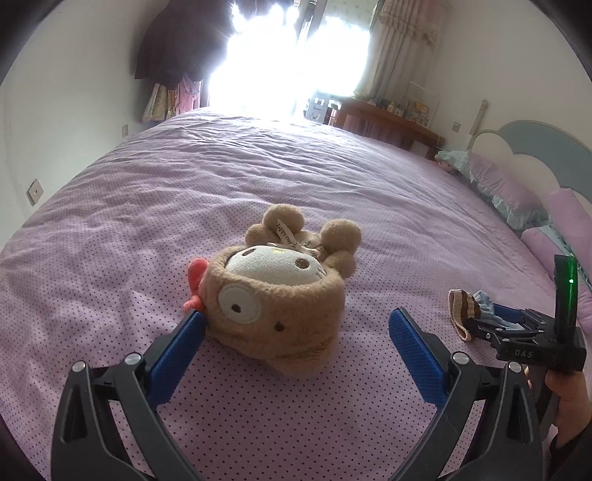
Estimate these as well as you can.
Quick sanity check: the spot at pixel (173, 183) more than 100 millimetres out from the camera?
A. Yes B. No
A
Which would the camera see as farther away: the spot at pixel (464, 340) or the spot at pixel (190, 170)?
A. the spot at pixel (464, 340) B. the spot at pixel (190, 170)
B
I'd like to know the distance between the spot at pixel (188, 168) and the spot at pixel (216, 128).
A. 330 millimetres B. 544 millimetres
A
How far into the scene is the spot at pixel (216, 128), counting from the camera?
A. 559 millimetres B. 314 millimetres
A
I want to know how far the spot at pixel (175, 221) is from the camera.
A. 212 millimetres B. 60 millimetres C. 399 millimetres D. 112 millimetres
A
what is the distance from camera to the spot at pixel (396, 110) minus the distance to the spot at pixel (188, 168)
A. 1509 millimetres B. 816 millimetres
A
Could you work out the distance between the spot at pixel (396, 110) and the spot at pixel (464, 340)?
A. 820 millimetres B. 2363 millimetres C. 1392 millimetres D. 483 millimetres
B
